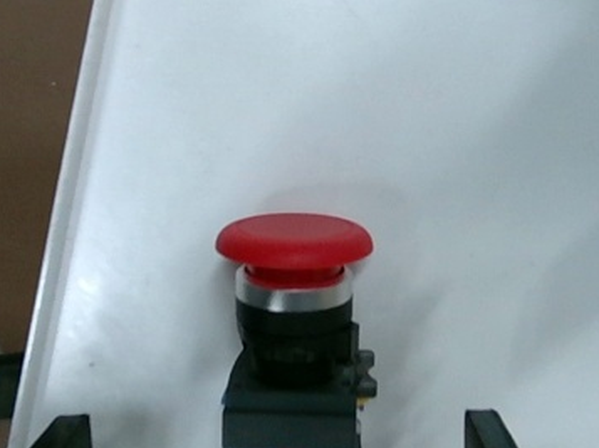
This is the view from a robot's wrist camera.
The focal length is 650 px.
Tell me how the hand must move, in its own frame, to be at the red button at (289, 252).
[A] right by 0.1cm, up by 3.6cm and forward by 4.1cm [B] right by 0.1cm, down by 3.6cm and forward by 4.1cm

A

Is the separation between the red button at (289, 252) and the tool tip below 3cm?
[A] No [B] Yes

A

